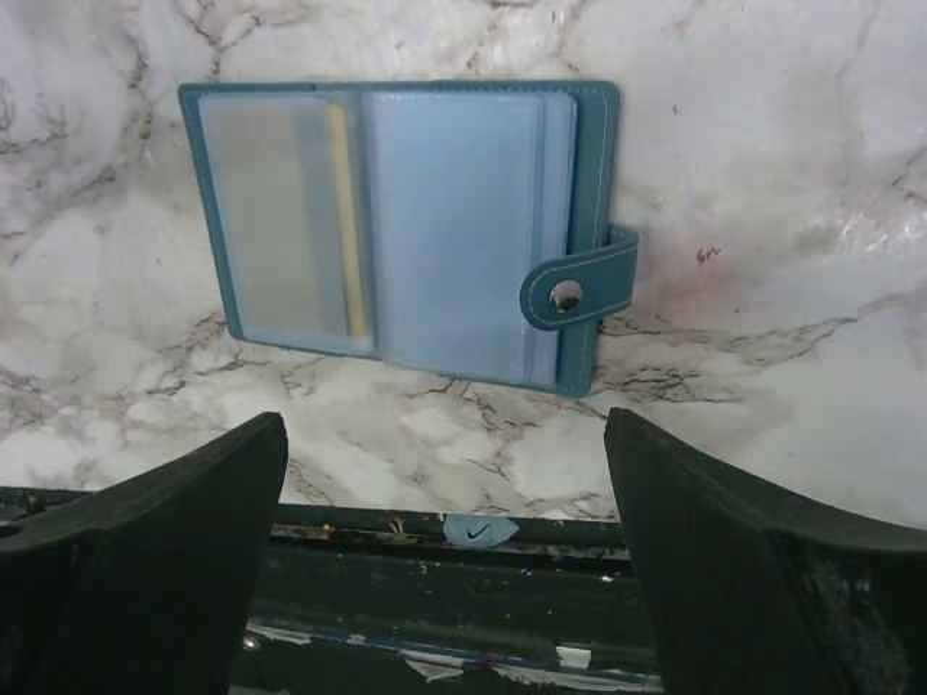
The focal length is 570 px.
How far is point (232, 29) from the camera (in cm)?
19.7
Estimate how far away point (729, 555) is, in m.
0.079
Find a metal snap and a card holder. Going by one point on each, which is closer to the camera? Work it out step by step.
Metal snap: pixel (568, 290), depth ≈ 15.7 cm
Card holder: pixel (394, 223), depth ≈ 19.7 cm
Depths: 15.7 < 19.7
Closer to the camera: metal snap
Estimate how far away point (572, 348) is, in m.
0.196
